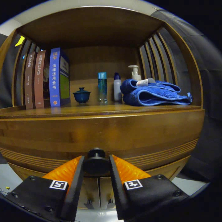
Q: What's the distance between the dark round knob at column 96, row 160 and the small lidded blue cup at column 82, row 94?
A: approximately 0.306 m
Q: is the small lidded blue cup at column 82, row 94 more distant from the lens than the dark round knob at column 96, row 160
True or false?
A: true
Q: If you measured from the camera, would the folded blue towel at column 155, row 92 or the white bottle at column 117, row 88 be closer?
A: the folded blue towel
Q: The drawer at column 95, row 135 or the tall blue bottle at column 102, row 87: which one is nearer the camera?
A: the drawer
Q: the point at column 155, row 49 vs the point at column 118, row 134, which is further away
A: the point at column 155, row 49
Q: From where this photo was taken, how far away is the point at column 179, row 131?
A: approximately 0.163 m
